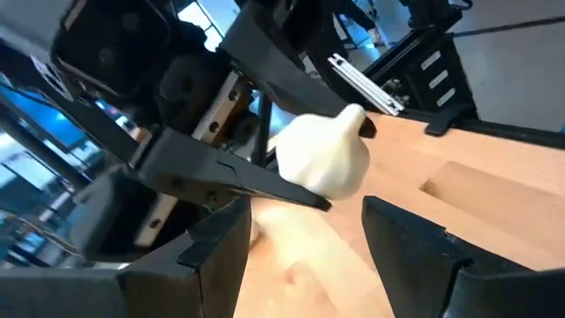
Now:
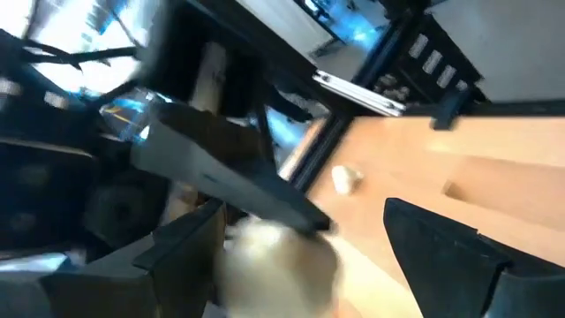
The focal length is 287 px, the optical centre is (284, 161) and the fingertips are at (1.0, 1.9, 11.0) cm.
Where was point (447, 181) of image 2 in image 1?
[427, 179]
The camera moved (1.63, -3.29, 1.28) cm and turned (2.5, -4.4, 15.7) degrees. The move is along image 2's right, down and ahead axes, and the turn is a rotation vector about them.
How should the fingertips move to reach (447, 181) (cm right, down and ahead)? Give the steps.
Same point in image 1: (427, 179)
Lens distortion: small
Without the rotation = (427, 179) rotated by (-2.5, 4.4, -15.7) degrees = (457, 148)
Disparity in y = 148 - 181 = -33 px
Pixels from centre = 148 - 161 = -13 px
Depth = (focal length * move down - pixels from centre * move ahead) / disparity = (287 * (-3.29) - (-13) * 1.28) / (-33) = (-944.23 - (-16.64)) / (-33) = -927.59 / (-33) = 28.1 cm
Right of the camera = (x - centre x) * depth / focal length = (447 - 284) * 28.1 / 287 = 16.0 cm
Down from the camera = (y - centre y) * depth / focal length = (181 - 161) * 28.1 / 287 = 2.0 cm
Offset = (right, down, depth) - fingertips = (16.0, 2.0, 28.1) - (1.0, 1.9, 11.0) = (15.0, 0.1, 17.1) cm
Between the fingers? no
